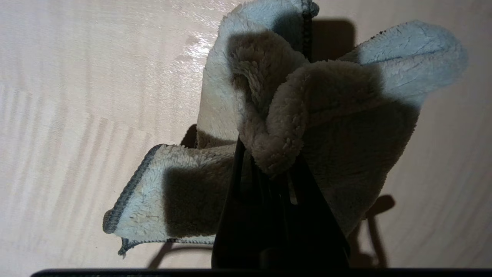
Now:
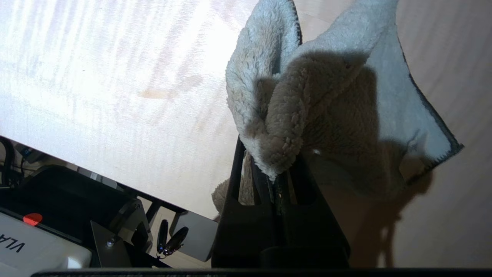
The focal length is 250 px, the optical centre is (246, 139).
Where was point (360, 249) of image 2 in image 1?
out of view
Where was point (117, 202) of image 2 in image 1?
out of view
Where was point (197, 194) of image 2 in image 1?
out of view
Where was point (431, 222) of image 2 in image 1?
out of view
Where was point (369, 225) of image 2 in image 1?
out of view
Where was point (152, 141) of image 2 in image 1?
out of view
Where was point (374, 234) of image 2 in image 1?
out of view
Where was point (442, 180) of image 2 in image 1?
out of view
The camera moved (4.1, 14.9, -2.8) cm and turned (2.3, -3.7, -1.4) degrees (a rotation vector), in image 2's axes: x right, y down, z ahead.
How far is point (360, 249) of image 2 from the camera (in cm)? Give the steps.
In image 1: out of view, so can't triangulate
Estimated depth ~ 24.8 cm
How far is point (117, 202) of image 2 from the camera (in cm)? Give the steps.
In image 1: out of view, so can't triangulate
Estimated depth ~ 42.4 cm
